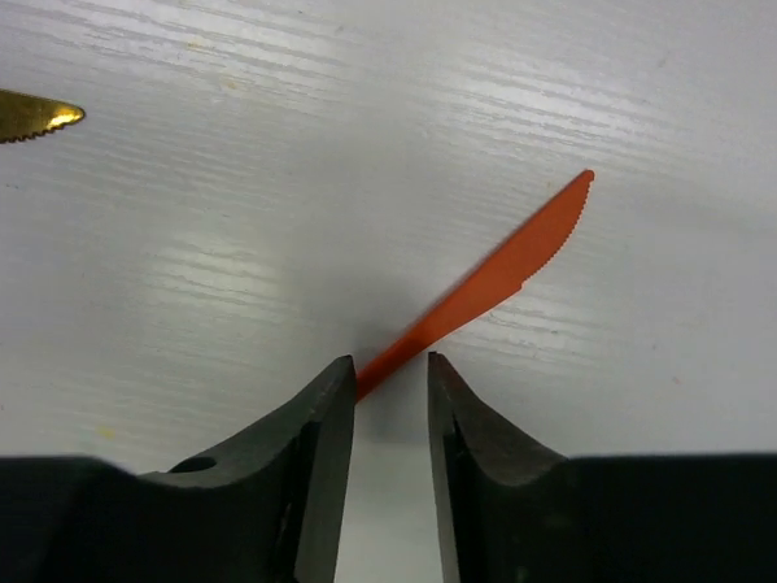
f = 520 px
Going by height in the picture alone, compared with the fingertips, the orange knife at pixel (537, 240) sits higher.
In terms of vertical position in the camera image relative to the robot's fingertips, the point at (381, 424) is further down.
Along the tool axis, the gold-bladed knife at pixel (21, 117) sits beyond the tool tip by 3.4cm.
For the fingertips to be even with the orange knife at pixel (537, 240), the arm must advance 2.8cm.
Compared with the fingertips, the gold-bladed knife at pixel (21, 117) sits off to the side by 9.0cm left.
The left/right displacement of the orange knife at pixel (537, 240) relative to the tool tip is 4.3cm right.
